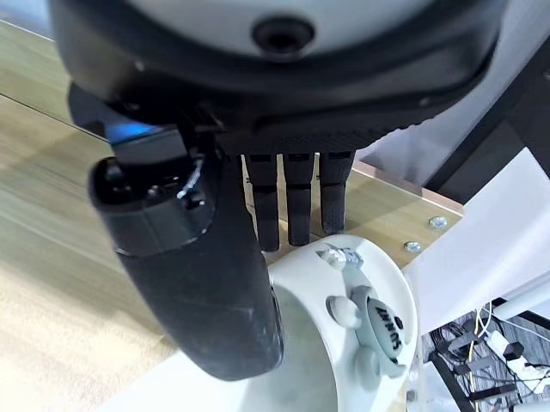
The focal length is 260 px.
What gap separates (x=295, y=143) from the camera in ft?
0.24

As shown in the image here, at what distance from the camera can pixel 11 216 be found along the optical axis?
21.9cm

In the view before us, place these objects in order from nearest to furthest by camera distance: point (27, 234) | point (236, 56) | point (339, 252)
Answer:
point (236, 56)
point (339, 252)
point (27, 234)

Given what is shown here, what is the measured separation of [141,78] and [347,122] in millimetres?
45

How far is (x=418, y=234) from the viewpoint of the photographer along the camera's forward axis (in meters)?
0.23

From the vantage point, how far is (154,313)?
70 millimetres

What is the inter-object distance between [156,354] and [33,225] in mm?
155

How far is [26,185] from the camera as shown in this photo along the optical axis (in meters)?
0.24

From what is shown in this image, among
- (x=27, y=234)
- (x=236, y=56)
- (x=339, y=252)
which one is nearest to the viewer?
(x=236, y=56)

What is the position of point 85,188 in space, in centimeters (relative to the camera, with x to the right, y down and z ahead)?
(-18.3, -2.4, 25.3)

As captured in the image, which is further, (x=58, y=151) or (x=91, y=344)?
(x=58, y=151)

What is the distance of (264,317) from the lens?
0.261 feet

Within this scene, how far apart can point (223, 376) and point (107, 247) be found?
7.29 inches

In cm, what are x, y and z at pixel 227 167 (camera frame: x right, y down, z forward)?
(-1.2, -1.2, 6.5)

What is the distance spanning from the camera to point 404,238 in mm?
235

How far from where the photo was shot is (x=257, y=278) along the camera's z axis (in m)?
0.07

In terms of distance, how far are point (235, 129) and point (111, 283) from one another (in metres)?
0.20

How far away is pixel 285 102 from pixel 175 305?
0.06 meters

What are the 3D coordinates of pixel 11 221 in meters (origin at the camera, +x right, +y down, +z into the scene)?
(-0.220, 0.006, 0.217)

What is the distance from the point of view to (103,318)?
0.19 m

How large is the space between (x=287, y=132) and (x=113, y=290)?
0.20 meters

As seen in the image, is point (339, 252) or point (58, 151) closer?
point (339, 252)

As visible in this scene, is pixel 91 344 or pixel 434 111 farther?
pixel 91 344
